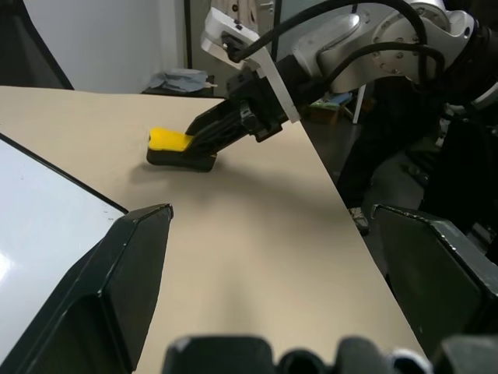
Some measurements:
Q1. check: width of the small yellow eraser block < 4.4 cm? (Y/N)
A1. Y

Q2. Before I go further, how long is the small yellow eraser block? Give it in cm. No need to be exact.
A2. 4

